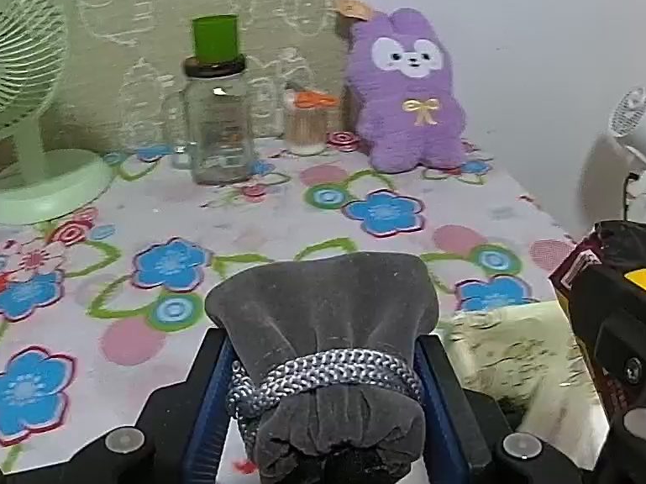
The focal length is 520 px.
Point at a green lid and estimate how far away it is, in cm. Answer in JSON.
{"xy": [216, 39], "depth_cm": 52.9}
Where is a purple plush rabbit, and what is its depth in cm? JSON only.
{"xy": [407, 95], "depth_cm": 60.2}
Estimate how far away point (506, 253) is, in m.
0.47
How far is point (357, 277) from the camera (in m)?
0.11
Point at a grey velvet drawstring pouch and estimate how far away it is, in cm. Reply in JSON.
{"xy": [327, 347], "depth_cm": 9.9}
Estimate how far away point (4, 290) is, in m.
0.42
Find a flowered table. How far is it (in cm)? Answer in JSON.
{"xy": [146, 263], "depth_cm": 46.1}
